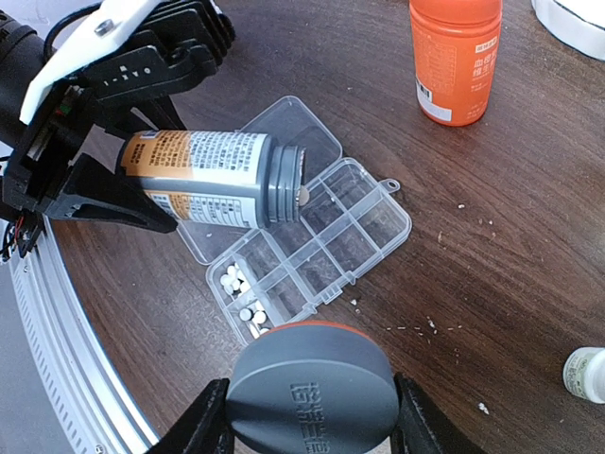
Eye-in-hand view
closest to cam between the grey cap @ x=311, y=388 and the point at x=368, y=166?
Going with the grey cap @ x=311, y=388.

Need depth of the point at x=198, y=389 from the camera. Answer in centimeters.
20.2 centimeters from the camera.

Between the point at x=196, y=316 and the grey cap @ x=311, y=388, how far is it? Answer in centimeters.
17.1 centimeters or so.

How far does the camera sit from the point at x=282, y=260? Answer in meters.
Maybe 0.204 meters.

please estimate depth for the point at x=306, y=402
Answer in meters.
About 0.075 meters.

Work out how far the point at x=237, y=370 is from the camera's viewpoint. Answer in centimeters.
Maybe 8.0 centimeters.

